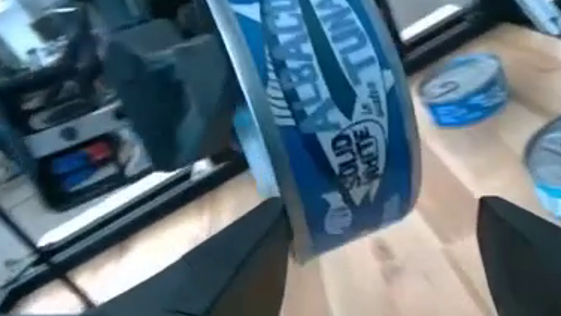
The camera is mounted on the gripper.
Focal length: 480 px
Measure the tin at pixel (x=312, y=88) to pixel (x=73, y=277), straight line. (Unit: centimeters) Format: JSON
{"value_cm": 62.2}

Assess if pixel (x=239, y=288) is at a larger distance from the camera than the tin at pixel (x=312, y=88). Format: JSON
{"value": false}

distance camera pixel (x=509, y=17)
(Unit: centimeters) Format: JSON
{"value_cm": 55.9}

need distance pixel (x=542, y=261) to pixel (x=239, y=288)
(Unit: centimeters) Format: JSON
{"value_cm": 4.8}

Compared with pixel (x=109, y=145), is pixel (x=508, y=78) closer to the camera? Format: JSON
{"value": false}

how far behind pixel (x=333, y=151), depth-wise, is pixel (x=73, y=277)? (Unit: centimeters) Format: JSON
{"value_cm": 53.8}

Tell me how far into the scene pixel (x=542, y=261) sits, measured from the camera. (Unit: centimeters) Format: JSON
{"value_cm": 7.4}

